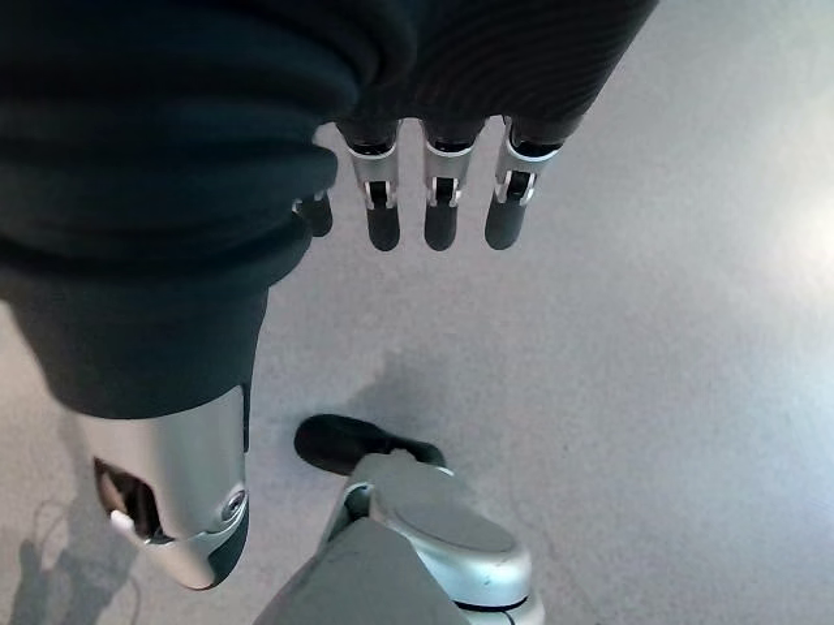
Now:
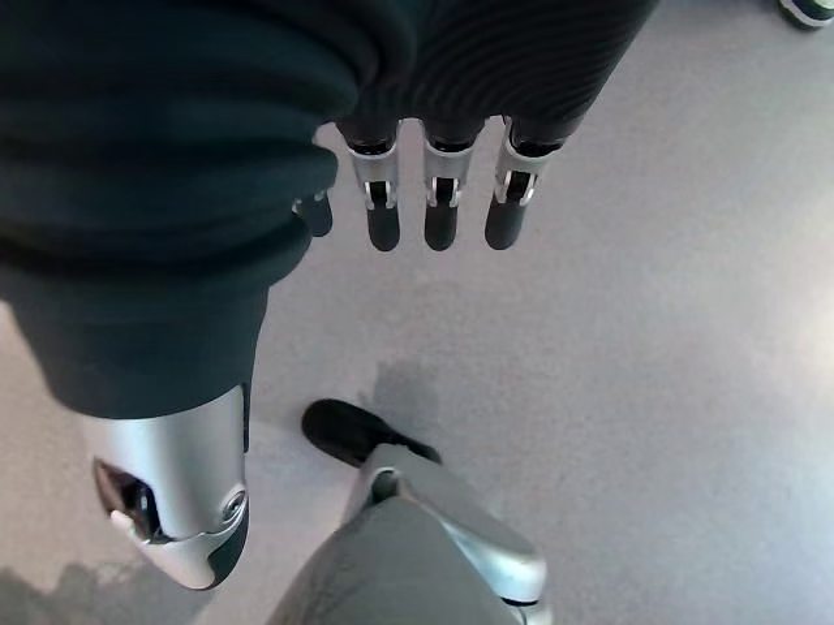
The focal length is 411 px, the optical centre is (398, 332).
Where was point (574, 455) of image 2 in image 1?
[573, 423]
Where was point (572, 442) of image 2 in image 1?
[569, 410]
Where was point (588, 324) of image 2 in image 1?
[564, 290]
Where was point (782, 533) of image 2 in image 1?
[787, 459]
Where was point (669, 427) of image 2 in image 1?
[661, 377]
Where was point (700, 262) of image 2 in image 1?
[664, 206]
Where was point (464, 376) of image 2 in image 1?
[451, 366]
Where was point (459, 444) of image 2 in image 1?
[458, 435]
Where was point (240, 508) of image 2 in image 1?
on the gripper
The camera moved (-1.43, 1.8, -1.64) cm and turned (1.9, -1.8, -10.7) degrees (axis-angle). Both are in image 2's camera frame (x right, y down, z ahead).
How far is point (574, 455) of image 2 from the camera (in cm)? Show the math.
In image 1: (573, 423)
Lens distortion: small
With the camera's turn undone = (573, 423) rotated by (-1.9, 1.8, 10.7) degrees = (568, 472)
Disparity in y = 472 − 455 = 17 px
Pixels from centre = 472 − 332 = 140 px
Depth = (focal length × move down − pixels from centre × move ahead) / disparity = (411 × 1.8 − 140 × (-1.64)) / 17 = (739.8 − (-229.6)) / 17 = 969.4 / 17 = 57.0 cm
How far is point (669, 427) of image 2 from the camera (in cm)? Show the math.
In image 1: (661, 377)
Lens distortion: small
With the camera's turn undone = (661, 377) rotated by (-1.9, 1.8, 10.7) degrees = (667, 443)
Disparity in y = 443 − 427 = 16 px
Pixels from centre = 443 − 332 = 111 px
Depth = (focal length × move down − pixels from centre × move ahead) / disparity = (411 × 1.8 − 111 × (-1.64)) / 16 = (739.8 − (-182.04)) / 16 = 921.84 / 16 = 57.6 cm
